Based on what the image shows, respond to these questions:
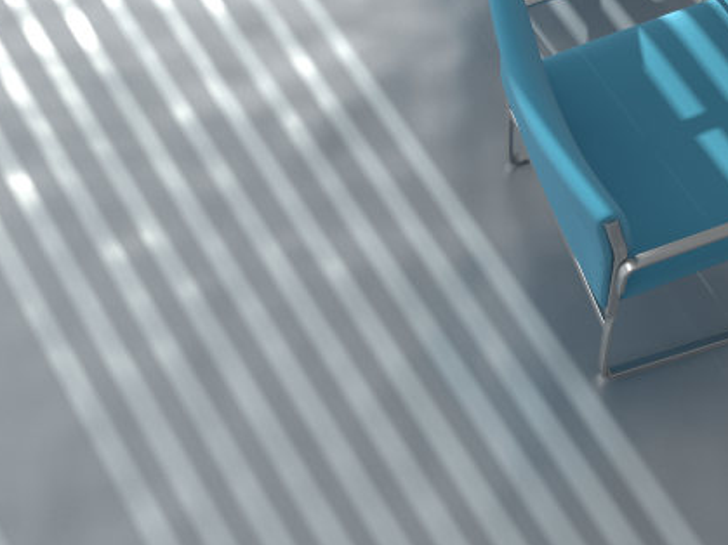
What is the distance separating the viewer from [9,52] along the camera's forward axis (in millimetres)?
3299

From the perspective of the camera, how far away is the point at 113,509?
2871mm

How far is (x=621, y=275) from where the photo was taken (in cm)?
243

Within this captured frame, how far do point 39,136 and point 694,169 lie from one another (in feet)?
4.50

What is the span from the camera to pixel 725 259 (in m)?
2.58

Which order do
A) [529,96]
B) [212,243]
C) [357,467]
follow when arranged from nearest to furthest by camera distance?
1. [529,96]
2. [357,467]
3. [212,243]

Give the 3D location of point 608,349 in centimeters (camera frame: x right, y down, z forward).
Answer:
(44, 14, 275)

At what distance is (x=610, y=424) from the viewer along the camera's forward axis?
2.87m

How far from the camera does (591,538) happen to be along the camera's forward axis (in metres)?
2.78

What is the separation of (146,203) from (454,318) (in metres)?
0.67

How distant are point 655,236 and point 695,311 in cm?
42

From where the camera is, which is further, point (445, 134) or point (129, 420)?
point (445, 134)

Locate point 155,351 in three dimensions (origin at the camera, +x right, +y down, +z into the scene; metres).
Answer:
(-0.40, 0.15, 2.99)

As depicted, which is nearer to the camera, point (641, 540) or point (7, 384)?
point (641, 540)

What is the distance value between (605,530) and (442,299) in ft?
1.79

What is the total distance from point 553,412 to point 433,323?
0.95 feet

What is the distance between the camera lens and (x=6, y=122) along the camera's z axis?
3.23 m

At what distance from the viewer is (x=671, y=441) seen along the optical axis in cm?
284

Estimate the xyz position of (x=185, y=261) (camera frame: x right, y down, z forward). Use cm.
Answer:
(-35, -2, 307)

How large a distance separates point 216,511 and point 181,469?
0.11 metres

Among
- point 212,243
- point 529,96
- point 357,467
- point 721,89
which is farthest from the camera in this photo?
point 212,243

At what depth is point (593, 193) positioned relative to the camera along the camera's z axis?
2280 millimetres

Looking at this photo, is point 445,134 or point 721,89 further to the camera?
point 445,134
